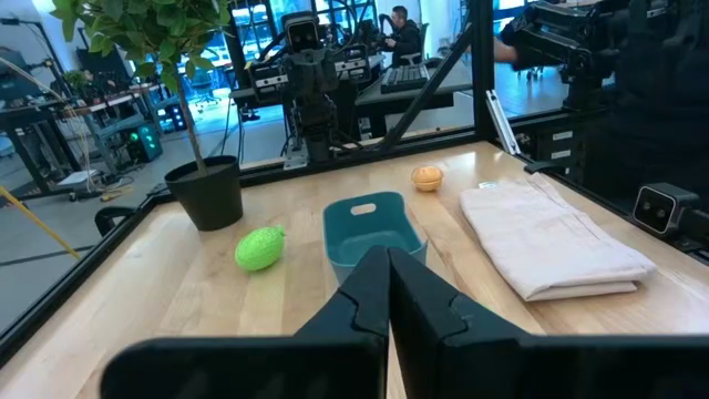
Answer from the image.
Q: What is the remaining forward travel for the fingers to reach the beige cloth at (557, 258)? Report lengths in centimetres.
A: 23.0 centimetres.
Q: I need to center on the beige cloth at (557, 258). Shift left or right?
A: Right.
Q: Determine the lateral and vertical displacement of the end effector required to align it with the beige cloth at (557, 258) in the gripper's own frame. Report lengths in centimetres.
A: 19.6 centimetres to the right, then 12.4 centimetres down.
